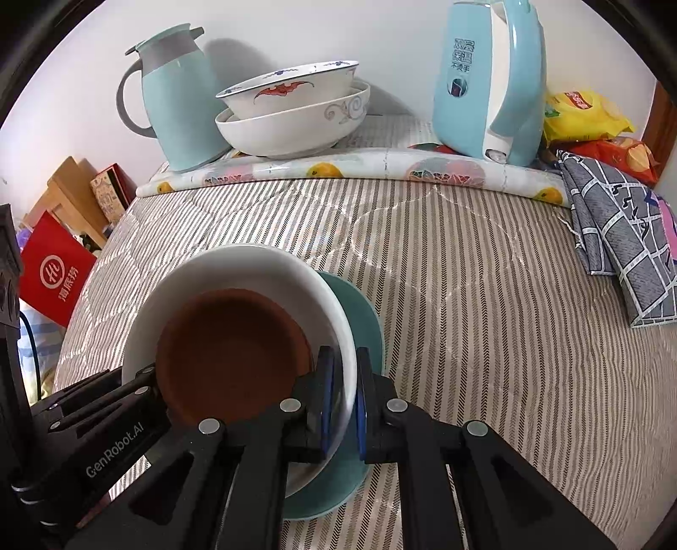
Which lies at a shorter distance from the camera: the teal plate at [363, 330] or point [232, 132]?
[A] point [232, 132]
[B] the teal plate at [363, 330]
B
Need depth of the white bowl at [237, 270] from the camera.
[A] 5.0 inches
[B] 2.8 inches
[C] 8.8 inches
A
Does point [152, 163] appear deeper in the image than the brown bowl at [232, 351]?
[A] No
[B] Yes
B
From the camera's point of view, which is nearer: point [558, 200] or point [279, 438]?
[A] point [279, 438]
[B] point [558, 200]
A
